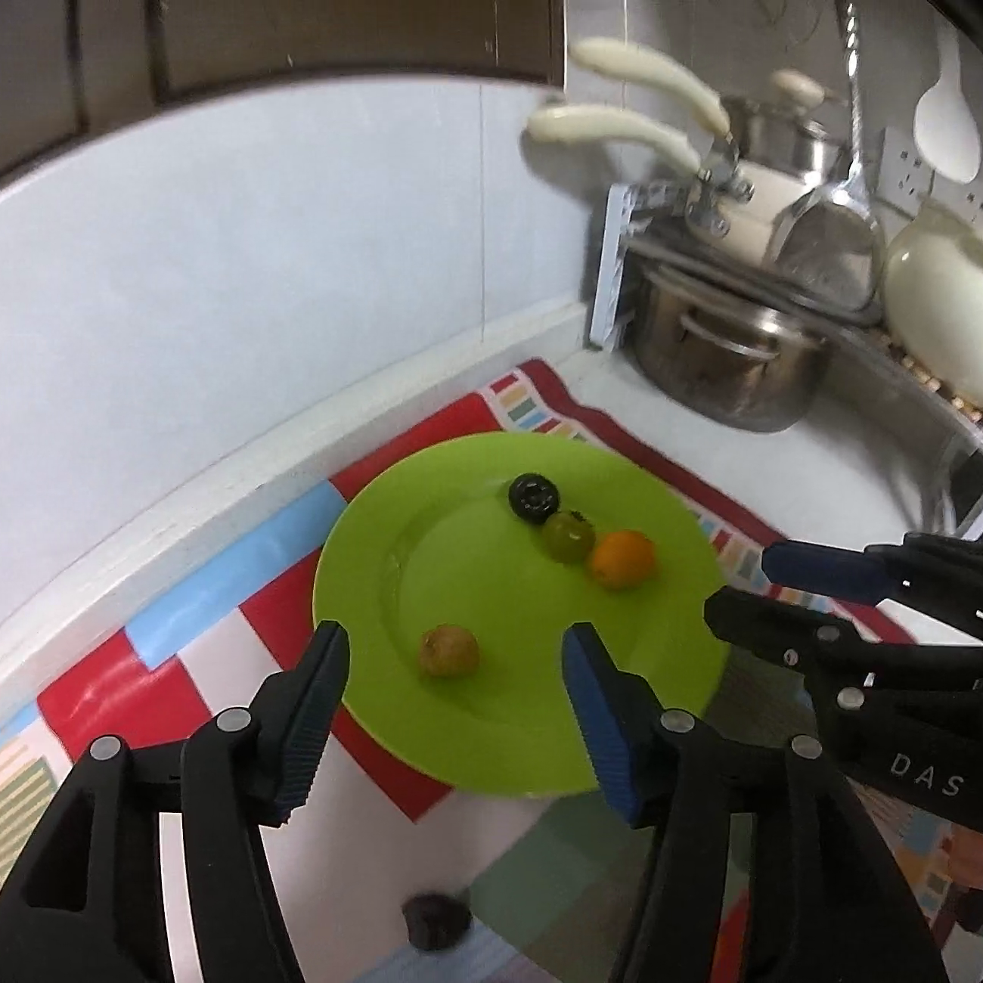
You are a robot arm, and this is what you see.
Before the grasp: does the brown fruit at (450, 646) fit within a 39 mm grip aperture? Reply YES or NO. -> YES
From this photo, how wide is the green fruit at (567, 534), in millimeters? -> 30
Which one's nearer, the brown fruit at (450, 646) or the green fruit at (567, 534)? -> brown fruit
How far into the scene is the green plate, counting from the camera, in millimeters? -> 265
